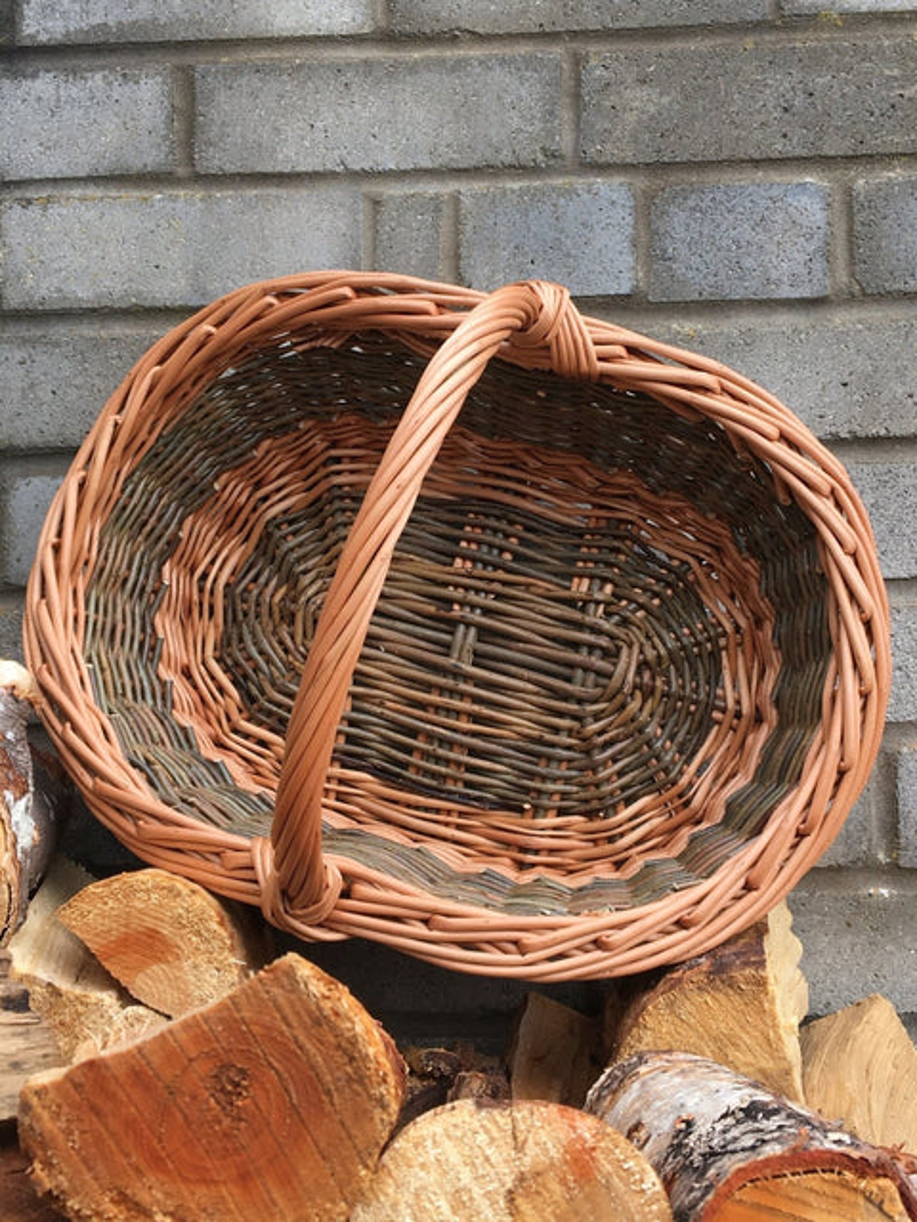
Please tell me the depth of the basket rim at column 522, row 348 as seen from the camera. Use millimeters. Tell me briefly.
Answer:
Measured from the camera, the basket rim at column 522, row 348 is 943 millimeters away.
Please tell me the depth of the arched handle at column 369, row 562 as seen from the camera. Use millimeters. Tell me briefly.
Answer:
Measured from the camera, the arched handle at column 369, row 562 is 794 millimeters away.
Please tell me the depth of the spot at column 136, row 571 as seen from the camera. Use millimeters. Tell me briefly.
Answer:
Measured from the camera, the spot at column 136, row 571 is 1018 millimeters away.
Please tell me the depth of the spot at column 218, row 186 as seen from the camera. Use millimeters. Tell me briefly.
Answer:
Measured from the camera, the spot at column 218, row 186 is 1152 millimeters away.
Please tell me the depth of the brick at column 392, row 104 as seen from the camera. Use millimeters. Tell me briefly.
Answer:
Measured from the camera, the brick at column 392, row 104 is 1138 millimeters away.
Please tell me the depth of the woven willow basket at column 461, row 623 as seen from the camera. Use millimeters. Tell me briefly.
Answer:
Measured from the camera, the woven willow basket at column 461, row 623 is 1101 millimeters away.
